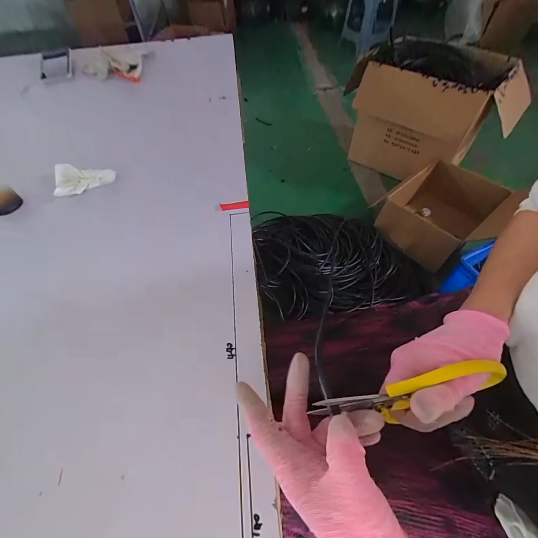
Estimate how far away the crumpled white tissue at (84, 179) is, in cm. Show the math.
Edges: (54, 179), (115, 179)
True size ≈ 10.7 cm
Size in pixels = 115 - 54 = 61 px
Focal length ≈ 290 px
Distance from the camera = focal length × true size / size in pixels = 290 × 10.7 / 61 = 50.9 cm
